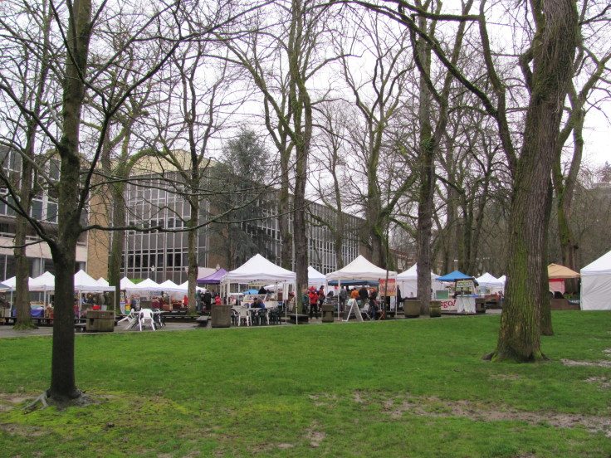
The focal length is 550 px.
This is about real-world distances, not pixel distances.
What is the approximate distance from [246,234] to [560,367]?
38223 millimetres

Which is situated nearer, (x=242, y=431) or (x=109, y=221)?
(x=242, y=431)

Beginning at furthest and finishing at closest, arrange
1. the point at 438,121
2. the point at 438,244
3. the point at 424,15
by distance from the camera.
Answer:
the point at 438,244, the point at 438,121, the point at 424,15

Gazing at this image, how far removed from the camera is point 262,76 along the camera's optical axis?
14532 mm

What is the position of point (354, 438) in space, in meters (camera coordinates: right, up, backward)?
(0.48, -2.08, -5.49)

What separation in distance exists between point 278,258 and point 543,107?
154 feet

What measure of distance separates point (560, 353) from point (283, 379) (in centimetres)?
604

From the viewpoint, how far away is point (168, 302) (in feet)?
112

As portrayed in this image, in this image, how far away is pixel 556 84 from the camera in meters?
9.98

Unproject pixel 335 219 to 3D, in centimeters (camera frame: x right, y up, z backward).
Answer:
(241, 76, -4415)

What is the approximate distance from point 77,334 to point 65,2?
10.8 metres

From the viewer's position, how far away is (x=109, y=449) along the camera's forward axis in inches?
202

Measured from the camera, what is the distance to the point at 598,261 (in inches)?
1051

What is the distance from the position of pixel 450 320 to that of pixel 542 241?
9.67 metres

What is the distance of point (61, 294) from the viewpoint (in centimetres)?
669

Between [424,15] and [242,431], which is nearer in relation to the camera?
[242,431]

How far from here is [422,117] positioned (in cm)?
2048

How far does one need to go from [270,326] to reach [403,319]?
6.44m

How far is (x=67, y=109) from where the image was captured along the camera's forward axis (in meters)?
7.09

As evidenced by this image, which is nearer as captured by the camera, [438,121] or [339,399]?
[339,399]

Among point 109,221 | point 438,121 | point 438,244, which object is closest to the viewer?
point 109,221

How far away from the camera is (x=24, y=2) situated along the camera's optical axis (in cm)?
606

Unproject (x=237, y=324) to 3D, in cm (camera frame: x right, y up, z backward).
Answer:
(-256, -363, -2095)
